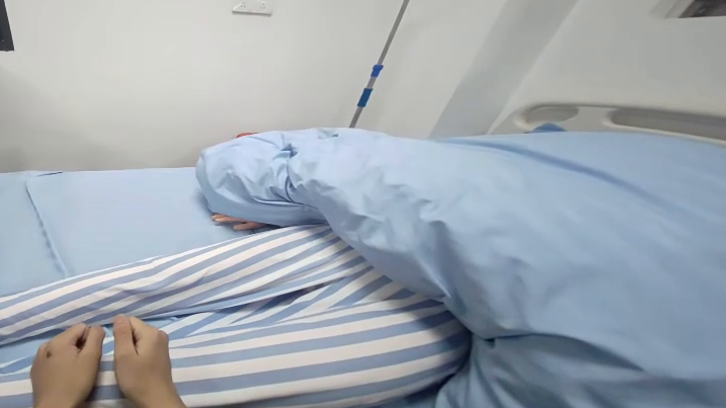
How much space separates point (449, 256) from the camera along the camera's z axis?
48.7cm

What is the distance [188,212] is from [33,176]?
1.762ft

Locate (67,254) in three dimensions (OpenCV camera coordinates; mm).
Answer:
(-553, 164, 492)

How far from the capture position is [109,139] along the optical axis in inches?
42.65

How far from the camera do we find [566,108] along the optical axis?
168.0 centimetres

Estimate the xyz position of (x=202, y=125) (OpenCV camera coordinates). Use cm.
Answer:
(-60.3, -44.0, 123.1)

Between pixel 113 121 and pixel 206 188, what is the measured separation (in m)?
0.816

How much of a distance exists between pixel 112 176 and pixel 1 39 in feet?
2.951

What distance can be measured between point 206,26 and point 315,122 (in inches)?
29.36

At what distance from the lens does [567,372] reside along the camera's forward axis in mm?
432

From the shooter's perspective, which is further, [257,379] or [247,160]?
[247,160]

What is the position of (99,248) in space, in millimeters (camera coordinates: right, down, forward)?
(-508, 150, 538)

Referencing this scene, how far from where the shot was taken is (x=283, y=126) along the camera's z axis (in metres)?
1.500

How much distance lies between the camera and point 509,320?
44.8cm

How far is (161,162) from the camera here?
1.314 m

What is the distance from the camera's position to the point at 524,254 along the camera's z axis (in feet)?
1.523

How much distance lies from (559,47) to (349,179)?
1437mm

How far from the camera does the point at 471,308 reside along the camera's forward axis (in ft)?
1.622

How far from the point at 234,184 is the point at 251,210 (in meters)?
0.102
